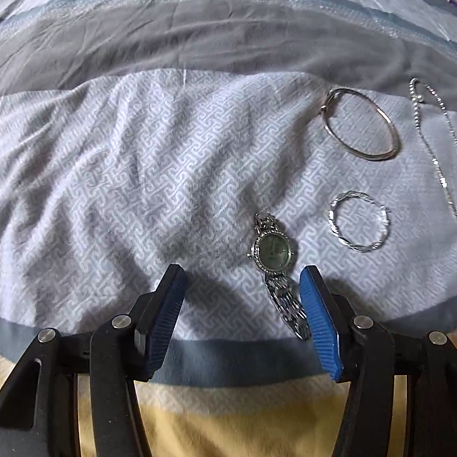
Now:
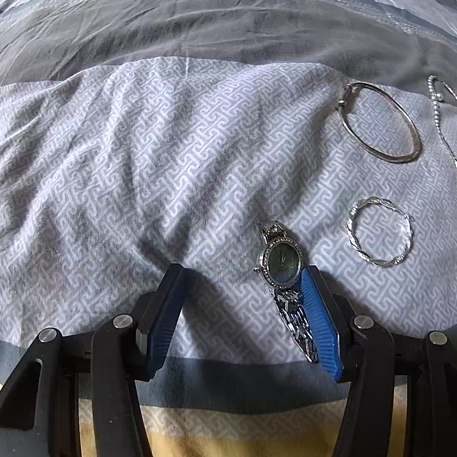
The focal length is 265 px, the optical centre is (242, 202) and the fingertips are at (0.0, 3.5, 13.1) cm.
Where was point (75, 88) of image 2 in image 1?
[82, 97]
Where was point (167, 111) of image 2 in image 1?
[168, 119]
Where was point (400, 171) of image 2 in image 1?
[377, 168]
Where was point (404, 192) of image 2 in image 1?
[381, 186]
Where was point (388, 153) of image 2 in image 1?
[367, 152]
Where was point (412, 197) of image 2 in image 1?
[389, 191]
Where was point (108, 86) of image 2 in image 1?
[113, 95]
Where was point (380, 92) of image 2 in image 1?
[361, 97]
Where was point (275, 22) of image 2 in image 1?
[264, 33]
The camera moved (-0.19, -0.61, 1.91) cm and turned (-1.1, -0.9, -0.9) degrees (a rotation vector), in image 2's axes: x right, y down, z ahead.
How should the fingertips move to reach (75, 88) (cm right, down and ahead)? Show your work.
In image 1: (82, 97)
Lens distortion: too large to triangulate
Depth by eye ≈ 14.2 cm
Right of the camera ≈ -11.5 cm
Down from the camera ≈ -7.8 cm
Offset = (right, down, depth) − fingertips = (-11.5, -7.8, 14.2) − (0.0, 3.5, 13.1) = (-11.5, -11.3, 1.1) cm
Between the fingers? no
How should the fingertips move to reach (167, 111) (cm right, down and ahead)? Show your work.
In image 1: (168, 119)
Lens distortion: small
Without the rotation = (168, 119) rotated by (1.1, 0.9, 0.9) degrees = (173, 113)
Shift in x = 173 − 167 = 6 px, too small to triangulate
Depth by eye ≈ 13.7 cm
Right of the camera ≈ -4.2 cm
Down from the camera ≈ -5.1 cm
Offset = (right, down, depth) − fingertips = (-4.2, -5.1, 13.7) − (0.0, 3.5, 13.1) = (-4.2, -8.6, 0.6) cm
Between the fingers? no
